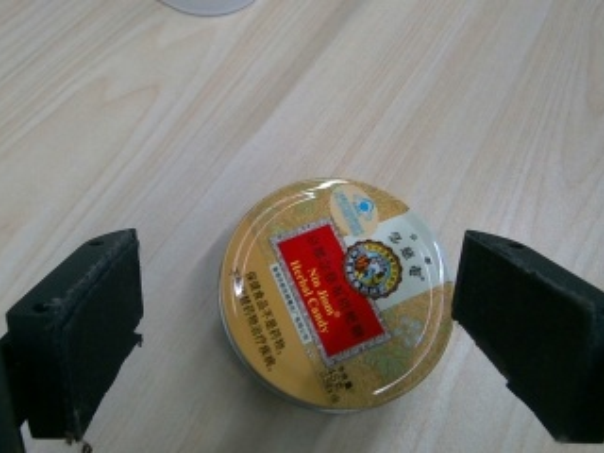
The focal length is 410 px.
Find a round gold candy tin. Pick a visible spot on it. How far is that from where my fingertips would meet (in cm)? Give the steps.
Where the fingertips would meet: pixel (297, 253), depth ~ 11.4 cm
Round gold candy tin: pixel (336, 291), depth ~ 12.1 cm
Forward = object depth - fingertip depth = 12.1 - 11.4 = 0.7 cm
Right of the fingertips ~ 1.2 cm
Down from the fingertips ~ 1.2 cm
Total distance = sqrt(forward**2 + right**2 + down**2) = sqrt(0.7**2 + 1.2**2 + 1.2**2) = 1.8 cm
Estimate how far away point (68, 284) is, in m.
0.070
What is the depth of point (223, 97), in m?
0.176
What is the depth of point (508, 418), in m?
0.132
